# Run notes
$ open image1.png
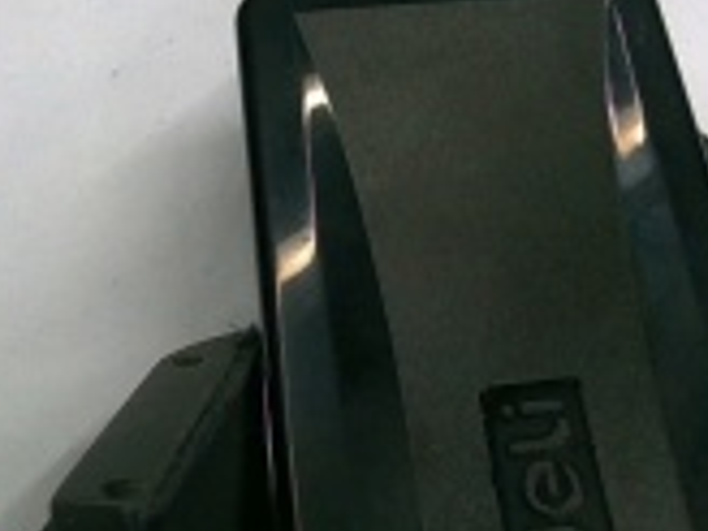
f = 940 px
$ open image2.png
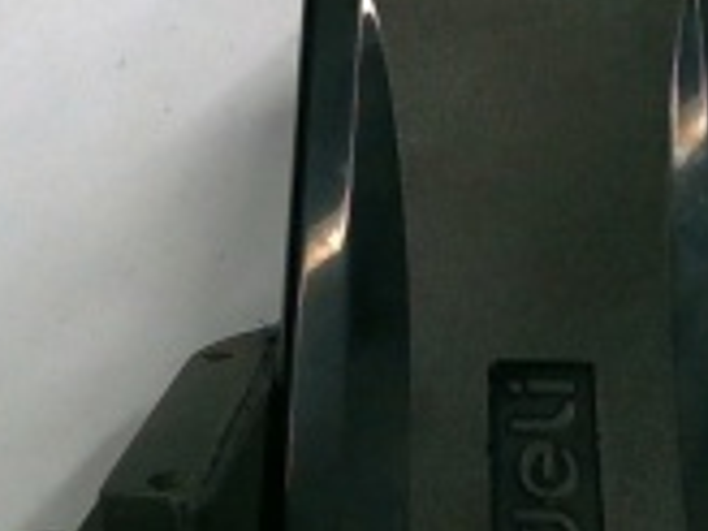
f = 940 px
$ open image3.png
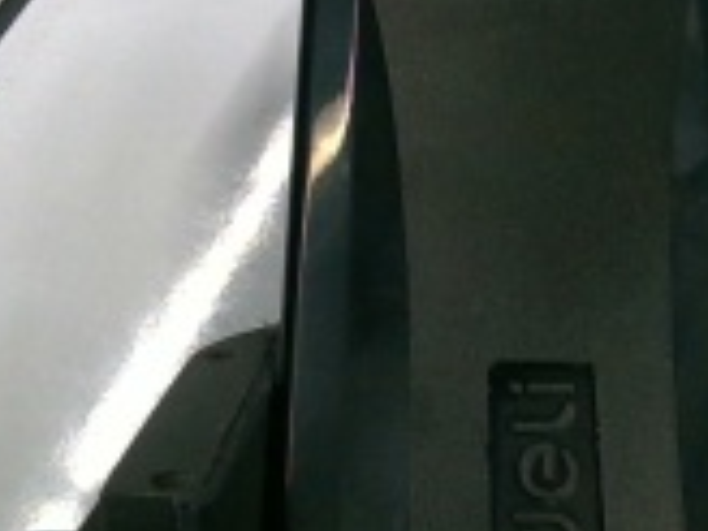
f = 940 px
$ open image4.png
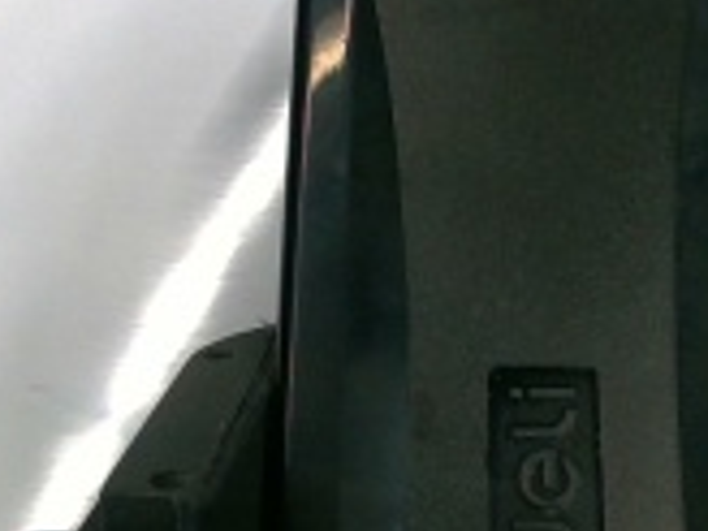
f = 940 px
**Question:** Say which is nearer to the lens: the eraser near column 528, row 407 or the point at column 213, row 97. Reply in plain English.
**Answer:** Closer: the eraser near column 528, row 407

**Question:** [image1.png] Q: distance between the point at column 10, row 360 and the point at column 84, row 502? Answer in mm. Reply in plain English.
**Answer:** Roughly 61 millimeters in a straight line.

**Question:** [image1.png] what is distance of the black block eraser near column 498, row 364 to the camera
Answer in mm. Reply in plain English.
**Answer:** Looks like 79 millimeters.

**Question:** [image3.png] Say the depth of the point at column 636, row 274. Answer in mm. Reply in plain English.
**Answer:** It's about 81 millimeters away.

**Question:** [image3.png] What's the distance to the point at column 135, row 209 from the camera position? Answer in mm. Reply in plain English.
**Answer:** I'd say 129 millimeters.

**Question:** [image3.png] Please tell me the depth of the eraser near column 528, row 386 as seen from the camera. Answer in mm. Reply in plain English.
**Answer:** Approximately 78 millimeters.

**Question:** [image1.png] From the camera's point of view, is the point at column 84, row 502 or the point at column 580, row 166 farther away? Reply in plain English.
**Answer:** It would be the point at column 580, row 166.

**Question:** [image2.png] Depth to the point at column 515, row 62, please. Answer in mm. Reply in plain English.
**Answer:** The point at column 515, row 62 sits about 89 millimeters away.

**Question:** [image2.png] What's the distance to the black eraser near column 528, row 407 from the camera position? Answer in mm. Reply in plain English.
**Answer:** About 76 millimeters from the camera.

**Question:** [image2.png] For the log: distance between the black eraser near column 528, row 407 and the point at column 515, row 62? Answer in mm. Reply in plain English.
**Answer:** Looks like 33 millimeters.

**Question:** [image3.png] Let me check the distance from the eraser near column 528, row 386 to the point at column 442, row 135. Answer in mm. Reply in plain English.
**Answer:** Straight line: 25 millimeters.

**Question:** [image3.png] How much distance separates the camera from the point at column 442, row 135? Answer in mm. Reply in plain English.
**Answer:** I'd say 87 millimeters.

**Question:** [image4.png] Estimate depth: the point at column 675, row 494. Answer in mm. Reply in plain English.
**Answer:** Its depth is about 73 millimeters.

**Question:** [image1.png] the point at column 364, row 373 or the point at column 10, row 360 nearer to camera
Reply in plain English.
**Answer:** Looks like the point at column 364, row 373.

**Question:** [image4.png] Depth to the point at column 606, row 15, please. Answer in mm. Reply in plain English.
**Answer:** 88 millimeters or so.

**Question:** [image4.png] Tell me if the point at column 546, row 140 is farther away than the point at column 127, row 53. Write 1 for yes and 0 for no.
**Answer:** 0

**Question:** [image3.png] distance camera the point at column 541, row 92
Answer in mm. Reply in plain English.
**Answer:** Somewhere near 88 millimeters.

